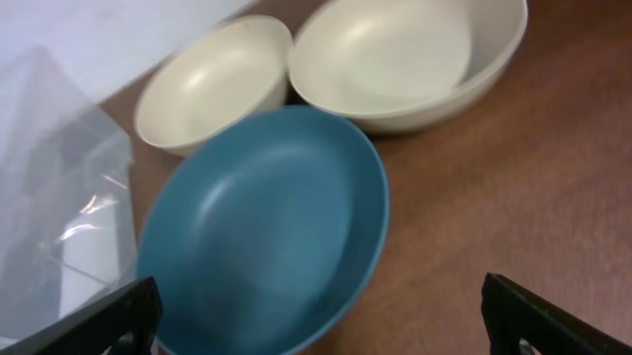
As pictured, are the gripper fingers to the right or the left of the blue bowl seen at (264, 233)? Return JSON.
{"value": "right"}

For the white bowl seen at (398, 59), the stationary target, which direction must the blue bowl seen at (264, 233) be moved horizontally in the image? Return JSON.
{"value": "right"}

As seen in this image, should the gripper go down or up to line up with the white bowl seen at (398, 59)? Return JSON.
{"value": "up"}

